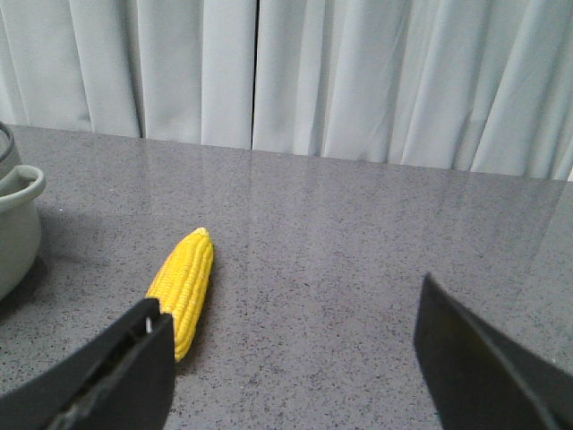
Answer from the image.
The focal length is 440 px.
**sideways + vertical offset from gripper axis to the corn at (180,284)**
left by 0.094 metres, then down by 0.128 metres

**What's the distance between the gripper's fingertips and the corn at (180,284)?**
0.284 metres

